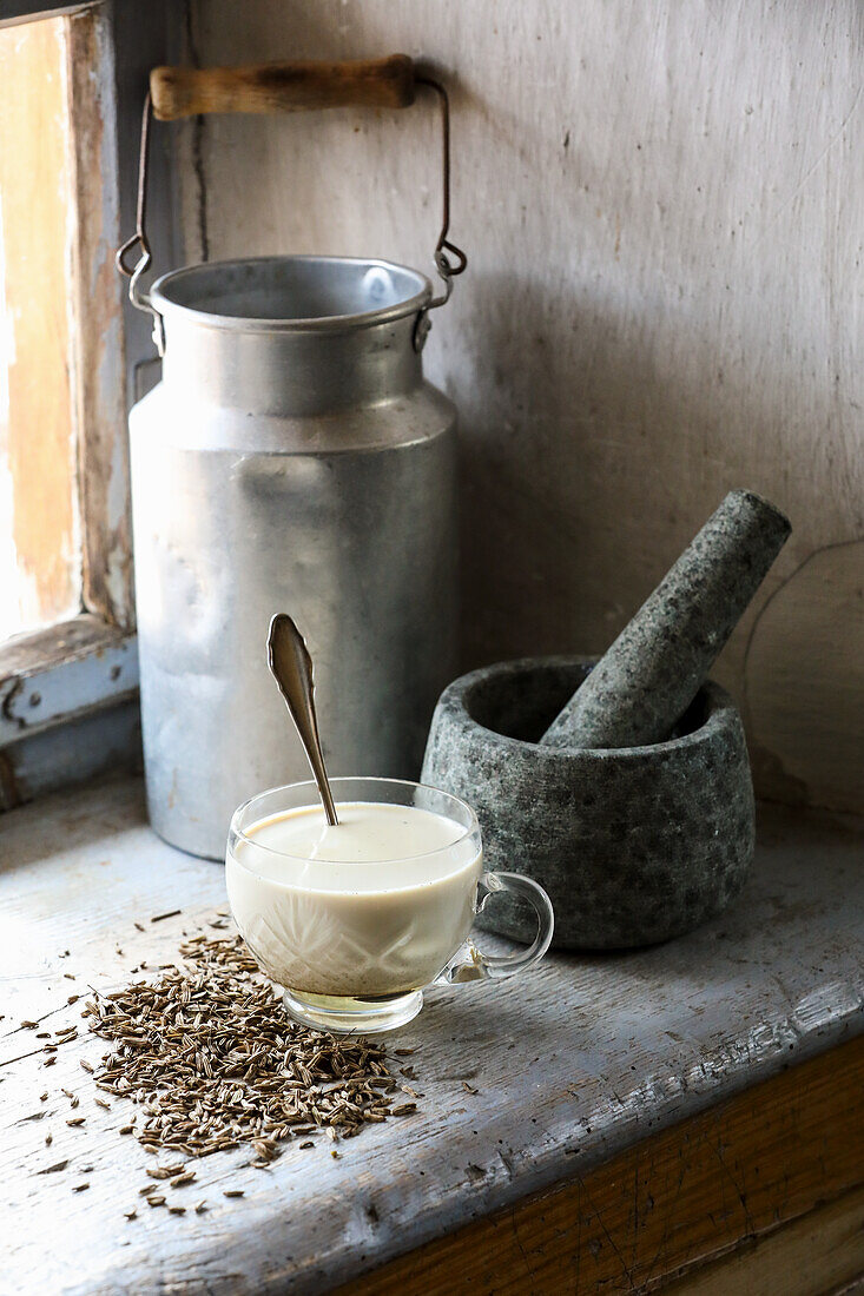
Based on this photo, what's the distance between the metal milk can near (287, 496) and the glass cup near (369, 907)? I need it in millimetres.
approx 192mm

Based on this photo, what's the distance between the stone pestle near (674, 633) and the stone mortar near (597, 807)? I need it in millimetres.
approx 82mm

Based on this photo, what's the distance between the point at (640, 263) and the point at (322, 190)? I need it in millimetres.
approx 164mm

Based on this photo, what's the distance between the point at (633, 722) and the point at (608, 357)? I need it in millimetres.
approx 183mm

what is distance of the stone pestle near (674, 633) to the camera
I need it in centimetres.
Close to 89.7cm.

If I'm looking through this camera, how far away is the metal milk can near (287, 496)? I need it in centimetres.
The camera is 92.1cm from the metal milk can near (287, 496).

